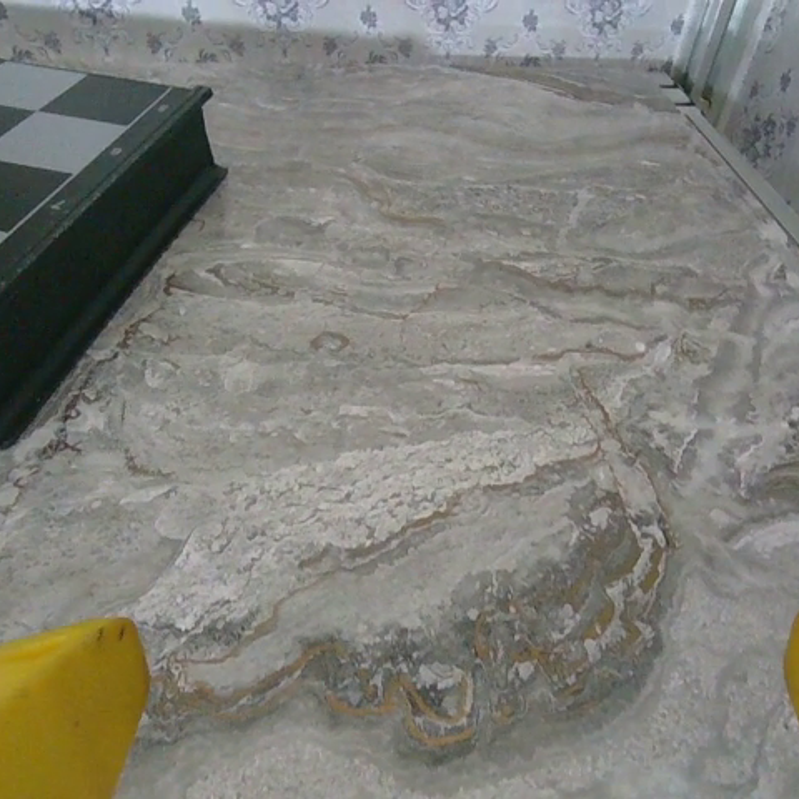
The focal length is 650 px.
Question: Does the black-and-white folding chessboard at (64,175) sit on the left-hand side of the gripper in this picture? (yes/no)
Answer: Yes

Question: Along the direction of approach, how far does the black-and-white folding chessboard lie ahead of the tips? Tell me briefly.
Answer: Still 18.4 cm.

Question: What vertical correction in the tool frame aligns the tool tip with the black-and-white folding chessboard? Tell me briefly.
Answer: 4.5 cm up.

